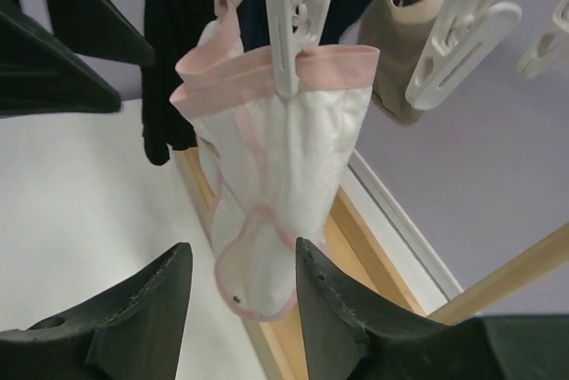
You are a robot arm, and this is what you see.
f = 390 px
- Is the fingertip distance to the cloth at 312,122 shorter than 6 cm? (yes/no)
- No
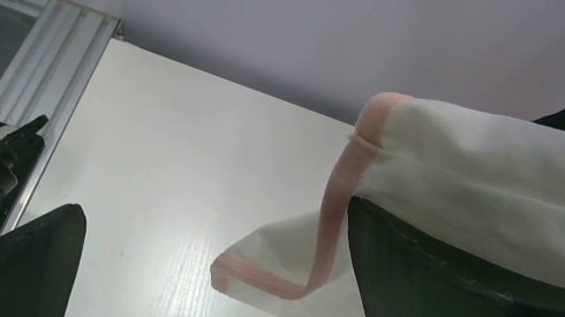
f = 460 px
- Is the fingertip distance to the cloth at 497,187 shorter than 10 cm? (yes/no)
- Yes
